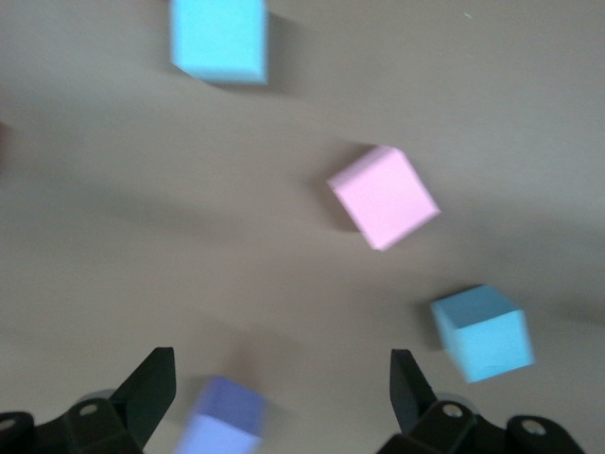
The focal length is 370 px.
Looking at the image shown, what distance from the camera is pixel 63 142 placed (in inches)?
13.20

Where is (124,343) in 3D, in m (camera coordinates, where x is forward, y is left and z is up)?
(0.390, 0.194, -0.121)

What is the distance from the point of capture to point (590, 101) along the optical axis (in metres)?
0.338

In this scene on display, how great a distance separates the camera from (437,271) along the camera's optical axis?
1.238 feet

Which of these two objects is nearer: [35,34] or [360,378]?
[35,34]

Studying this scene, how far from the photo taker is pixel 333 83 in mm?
328

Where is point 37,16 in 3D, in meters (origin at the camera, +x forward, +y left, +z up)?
(0.309, 0.227, 0.182)

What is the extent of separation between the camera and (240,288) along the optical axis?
0.377 meters

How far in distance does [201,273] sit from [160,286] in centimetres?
4.6

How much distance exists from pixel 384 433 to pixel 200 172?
359 millimetres

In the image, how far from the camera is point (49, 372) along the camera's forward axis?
39.6 centimetres

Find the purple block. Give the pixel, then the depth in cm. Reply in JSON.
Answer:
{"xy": [222, 426], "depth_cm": 34.8}

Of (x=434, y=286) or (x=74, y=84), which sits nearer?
(x=74, y=84)

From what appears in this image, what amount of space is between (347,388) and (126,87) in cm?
37.8

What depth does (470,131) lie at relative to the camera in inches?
13.48

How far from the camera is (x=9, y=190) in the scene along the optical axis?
0.345m

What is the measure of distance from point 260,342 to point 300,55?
0.943 ft

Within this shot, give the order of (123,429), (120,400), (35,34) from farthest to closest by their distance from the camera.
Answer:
1. (35,34)
2. (120,400)
3. (123,429)
